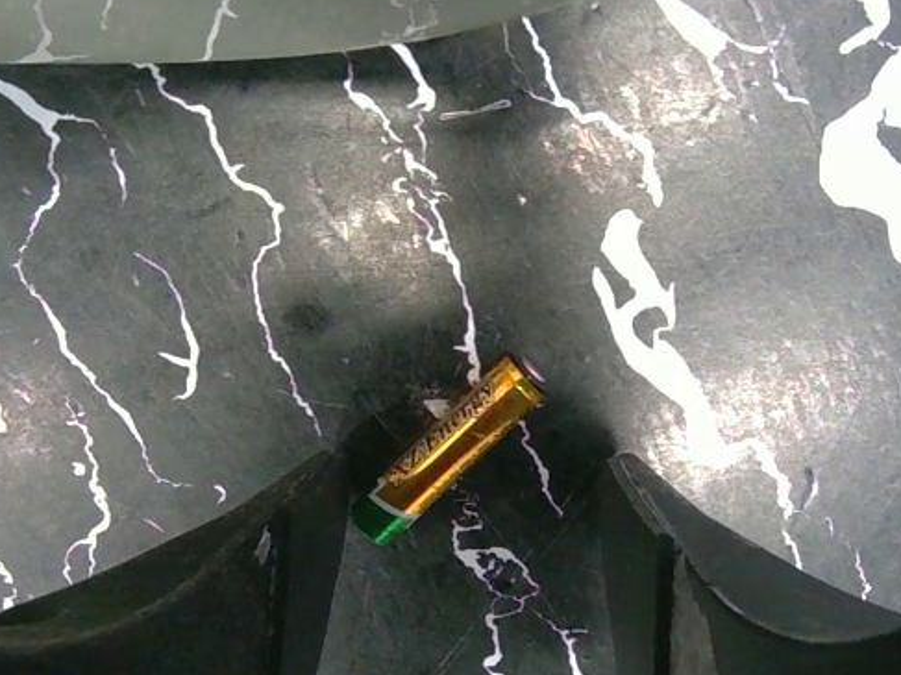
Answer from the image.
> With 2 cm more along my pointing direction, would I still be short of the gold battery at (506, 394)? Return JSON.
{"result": false}
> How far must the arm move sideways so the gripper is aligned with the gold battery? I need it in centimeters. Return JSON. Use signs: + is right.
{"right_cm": 0.7}
